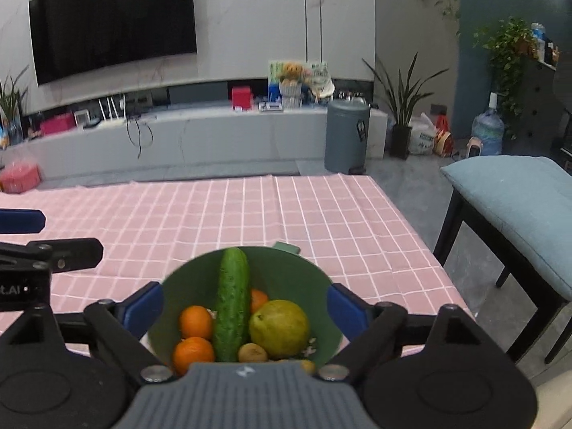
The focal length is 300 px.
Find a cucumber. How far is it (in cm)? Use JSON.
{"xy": [233, 293], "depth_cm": 32.0}
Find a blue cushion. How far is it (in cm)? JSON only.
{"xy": [492, 181], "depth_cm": 46.2}
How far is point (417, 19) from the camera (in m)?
1.59
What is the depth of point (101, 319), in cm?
8.1
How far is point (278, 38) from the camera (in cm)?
172.5
